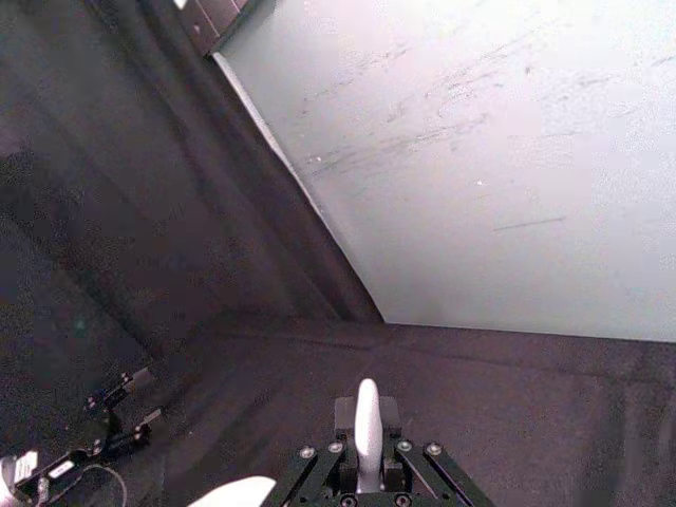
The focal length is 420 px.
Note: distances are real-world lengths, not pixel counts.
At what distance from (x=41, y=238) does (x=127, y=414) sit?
36.7cm

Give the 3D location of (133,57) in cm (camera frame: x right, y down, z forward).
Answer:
(-40.3, -39.0, 81.5)

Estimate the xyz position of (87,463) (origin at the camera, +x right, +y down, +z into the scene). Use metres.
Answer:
(-0.271, 0.226, 0.445)

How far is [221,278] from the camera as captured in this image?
956 millimetres

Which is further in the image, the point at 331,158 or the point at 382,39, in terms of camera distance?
the point at 331,158

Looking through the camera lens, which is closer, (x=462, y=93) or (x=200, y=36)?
(x=462, y=93)

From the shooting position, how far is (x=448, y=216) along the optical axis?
0.753 m

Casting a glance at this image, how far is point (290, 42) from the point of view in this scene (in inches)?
28.75

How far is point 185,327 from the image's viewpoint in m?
0.937

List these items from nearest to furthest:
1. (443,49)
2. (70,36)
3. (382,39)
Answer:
(443,49)
(382,39)
(70,36)

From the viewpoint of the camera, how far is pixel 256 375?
0.609 meters

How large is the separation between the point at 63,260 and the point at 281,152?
19.18 inches

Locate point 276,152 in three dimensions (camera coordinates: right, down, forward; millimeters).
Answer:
(-135, -225, 919)

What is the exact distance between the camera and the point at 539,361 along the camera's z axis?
360mm

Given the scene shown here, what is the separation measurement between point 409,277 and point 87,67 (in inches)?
30.24

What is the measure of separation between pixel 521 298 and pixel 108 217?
2.688ft

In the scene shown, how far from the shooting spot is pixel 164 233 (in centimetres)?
89.1

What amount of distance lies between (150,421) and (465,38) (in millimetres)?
607

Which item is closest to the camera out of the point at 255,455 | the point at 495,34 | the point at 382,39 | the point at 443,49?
the point at 255,455

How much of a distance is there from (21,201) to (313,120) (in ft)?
1.838

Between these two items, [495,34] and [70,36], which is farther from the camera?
[70,36]

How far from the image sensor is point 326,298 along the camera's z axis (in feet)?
3.371

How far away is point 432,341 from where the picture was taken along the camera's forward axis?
45.7 cm
